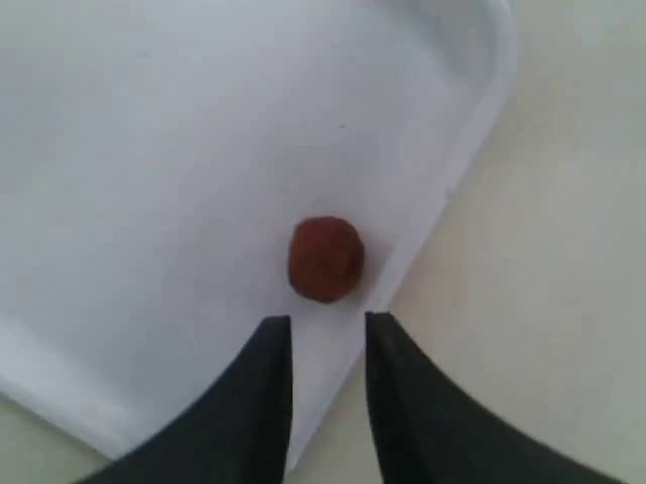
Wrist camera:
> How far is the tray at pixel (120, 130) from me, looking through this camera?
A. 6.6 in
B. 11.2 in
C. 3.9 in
A
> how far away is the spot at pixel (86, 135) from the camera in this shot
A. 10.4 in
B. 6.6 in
B
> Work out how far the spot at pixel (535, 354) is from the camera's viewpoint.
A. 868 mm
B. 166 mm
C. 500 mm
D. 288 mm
B
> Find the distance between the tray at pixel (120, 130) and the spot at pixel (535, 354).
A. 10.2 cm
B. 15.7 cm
B
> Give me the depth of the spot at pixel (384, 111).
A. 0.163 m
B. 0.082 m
A
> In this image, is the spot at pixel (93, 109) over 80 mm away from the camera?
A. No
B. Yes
B
